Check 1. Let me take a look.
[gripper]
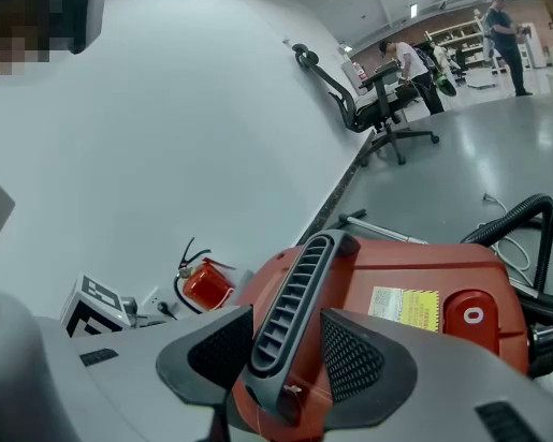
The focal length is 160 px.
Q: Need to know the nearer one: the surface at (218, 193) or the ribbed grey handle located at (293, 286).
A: ribbed grey handle located at (293, 286)
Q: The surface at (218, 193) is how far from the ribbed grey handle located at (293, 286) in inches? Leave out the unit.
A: 23.8
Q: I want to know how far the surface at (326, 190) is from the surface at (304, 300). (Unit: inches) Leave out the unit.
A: 41.0
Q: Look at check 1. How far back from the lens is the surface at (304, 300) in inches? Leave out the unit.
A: 3.9
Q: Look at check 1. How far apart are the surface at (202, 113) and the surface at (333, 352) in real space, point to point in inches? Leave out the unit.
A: 33.2
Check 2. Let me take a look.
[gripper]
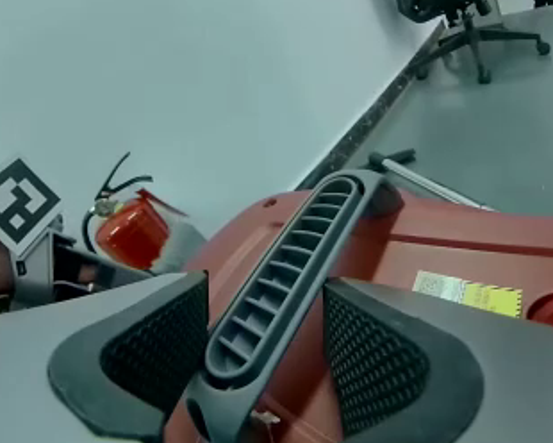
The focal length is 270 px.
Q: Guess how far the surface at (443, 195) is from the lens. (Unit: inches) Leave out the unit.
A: 23.6
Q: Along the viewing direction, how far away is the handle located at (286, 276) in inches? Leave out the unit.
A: 4.6
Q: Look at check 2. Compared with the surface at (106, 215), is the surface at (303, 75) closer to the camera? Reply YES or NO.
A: NO
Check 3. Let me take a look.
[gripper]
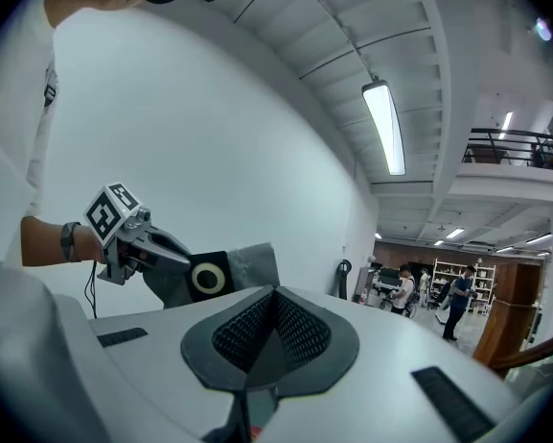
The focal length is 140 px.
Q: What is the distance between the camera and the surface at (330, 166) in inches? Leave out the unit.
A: 51.3
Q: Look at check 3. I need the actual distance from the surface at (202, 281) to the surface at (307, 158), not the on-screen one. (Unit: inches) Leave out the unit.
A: 42.7
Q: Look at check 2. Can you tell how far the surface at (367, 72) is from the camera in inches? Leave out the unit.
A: 40.2
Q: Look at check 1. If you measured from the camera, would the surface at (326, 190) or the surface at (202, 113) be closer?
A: surface at (202, 113)
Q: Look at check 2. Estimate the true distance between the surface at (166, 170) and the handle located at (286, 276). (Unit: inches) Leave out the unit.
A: 22.6
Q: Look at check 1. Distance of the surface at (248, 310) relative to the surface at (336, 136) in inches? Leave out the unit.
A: 57.3
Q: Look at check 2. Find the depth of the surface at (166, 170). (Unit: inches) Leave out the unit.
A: 23.9
